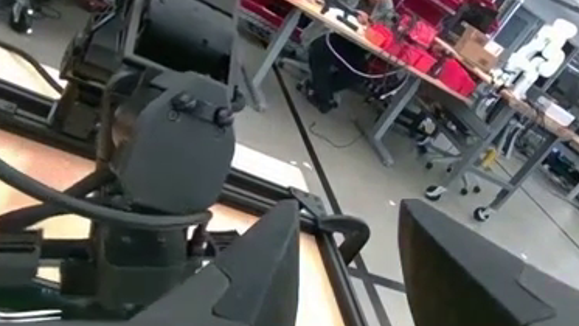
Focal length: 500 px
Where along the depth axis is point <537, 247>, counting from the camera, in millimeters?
3680 mm

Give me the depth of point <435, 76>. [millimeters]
3390 mm

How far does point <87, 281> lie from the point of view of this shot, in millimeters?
330 mm

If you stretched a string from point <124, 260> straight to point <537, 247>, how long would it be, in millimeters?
3934 mm

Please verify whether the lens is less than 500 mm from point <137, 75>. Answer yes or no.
Yes

